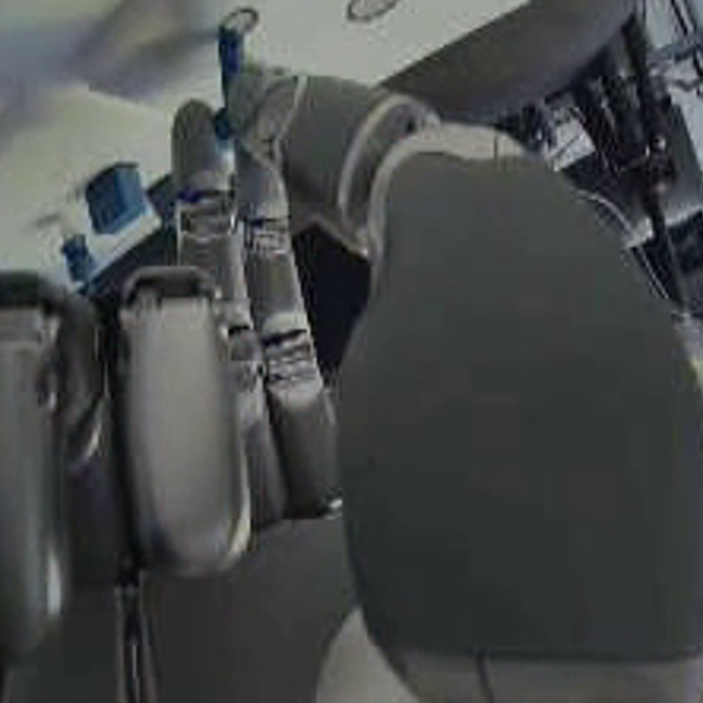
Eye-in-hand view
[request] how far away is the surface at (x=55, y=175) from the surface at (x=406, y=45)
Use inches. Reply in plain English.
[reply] Roughly 6.5 in.
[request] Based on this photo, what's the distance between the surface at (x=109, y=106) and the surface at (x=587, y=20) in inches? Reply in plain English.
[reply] Approximately 13.8 in.
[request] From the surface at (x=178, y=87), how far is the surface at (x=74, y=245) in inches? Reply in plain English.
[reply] Around 3.8 in.
